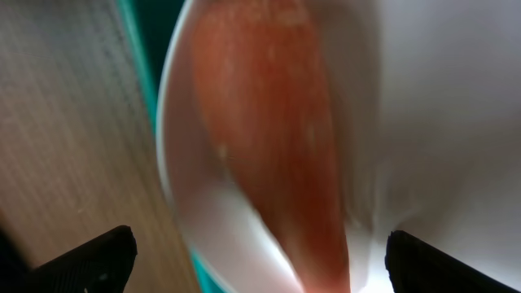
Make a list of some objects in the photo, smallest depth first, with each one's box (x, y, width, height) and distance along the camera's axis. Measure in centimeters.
- teal tray: [118, 0, 106, 293], 6.5 cm
- white bowl: [157, 0, 364, 293], 7.1 cm

